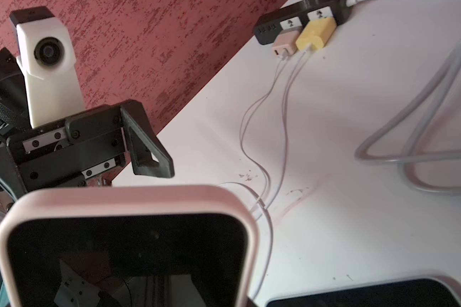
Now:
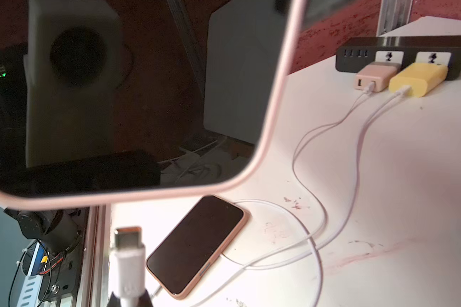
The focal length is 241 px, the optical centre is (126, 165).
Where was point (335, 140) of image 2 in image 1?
[268, 109]
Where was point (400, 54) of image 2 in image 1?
[297, 18]
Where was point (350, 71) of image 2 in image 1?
[269, 42]
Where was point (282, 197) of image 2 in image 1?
[238, 174]
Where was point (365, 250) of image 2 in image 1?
[297, 196]
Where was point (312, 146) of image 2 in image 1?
[253, 122]
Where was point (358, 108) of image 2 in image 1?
[281, 74]
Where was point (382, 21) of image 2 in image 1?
out of view
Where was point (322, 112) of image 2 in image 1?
[256, 88]
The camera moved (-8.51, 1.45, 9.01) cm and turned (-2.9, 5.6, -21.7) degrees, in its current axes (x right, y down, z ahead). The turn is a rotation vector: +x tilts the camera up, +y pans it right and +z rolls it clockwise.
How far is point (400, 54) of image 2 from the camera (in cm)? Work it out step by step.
Match in image 1: (297, 18)
Lens distortion: small, but non-square pixels can throw off triangulation
Depth by eye ~ 38.2 cm
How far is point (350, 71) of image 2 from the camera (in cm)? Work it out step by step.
Match in image 1: (269, 42)
Lens distortion: small, but non-square pixels can throw off triangulation
Depth by eye ~ 45.4 cm
